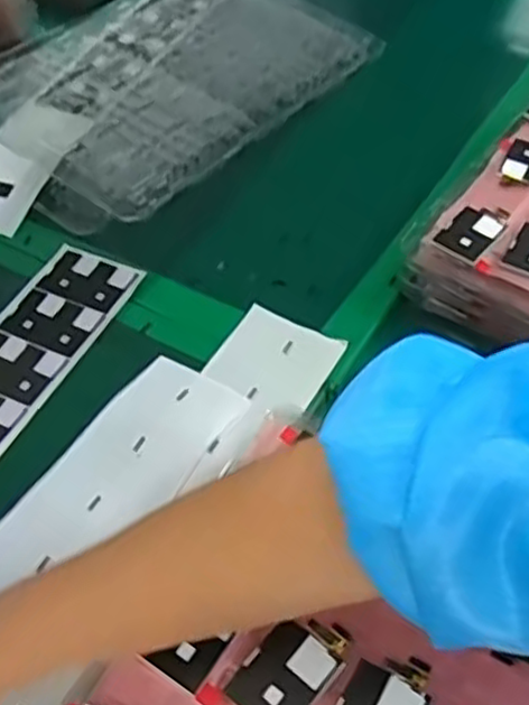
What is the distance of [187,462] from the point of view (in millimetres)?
500

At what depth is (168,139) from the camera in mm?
671

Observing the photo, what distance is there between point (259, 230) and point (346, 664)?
38.1 centimetres

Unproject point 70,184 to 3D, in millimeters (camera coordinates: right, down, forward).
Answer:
(-162, -140, 645)

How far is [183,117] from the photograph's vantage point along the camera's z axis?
69.5 cm

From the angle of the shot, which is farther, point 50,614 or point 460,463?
point 50,614

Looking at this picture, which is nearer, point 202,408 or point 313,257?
point 202,408

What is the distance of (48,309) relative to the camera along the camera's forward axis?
0.585 m

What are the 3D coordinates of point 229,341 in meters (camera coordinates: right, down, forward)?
(-0.026, -0.008, 0.563)

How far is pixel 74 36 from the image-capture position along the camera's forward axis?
2.522ft

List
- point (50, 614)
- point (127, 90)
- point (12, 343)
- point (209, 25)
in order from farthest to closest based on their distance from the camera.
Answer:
1. point (209, 25)
2. point (127, 90)
3. point (12, 343)
4. point (50, 614)

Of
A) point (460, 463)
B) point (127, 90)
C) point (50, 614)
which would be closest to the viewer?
point (460, 463)

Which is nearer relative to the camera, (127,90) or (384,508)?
(384,508)

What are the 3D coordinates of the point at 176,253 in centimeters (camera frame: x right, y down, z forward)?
(-7.0, -7.8, 61.3)

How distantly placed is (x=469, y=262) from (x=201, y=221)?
0.220 m

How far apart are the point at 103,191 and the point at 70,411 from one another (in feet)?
0.664

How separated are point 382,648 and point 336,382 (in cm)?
22.1

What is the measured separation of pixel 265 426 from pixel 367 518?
0.573 feet

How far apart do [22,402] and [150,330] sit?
106 millimetres

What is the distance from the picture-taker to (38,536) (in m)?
0.460

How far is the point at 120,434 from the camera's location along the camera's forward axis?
50.4 centimetres

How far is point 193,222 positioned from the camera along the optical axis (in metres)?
0.629

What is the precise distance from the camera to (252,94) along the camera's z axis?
2.350 feet
